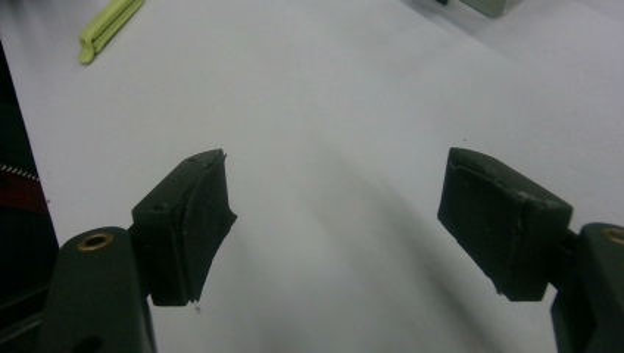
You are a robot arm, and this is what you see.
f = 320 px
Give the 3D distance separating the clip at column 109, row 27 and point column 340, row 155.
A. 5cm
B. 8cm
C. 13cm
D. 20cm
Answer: D. 20cm
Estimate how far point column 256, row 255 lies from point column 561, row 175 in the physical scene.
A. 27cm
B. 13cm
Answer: B. 13cm
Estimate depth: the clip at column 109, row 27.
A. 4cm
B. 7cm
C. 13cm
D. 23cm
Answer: D. 23cm
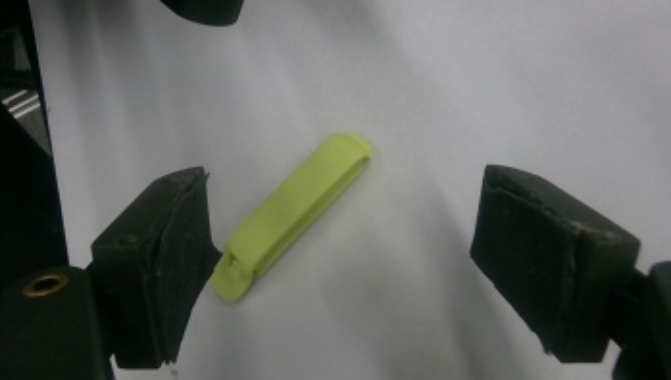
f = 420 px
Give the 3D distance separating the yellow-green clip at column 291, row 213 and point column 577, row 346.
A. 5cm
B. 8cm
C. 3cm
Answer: B. 8cm
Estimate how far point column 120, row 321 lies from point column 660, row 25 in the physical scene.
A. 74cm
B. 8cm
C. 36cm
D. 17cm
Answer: D. 17cm
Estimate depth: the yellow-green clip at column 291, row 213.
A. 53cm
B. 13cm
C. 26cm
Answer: B. 13cm
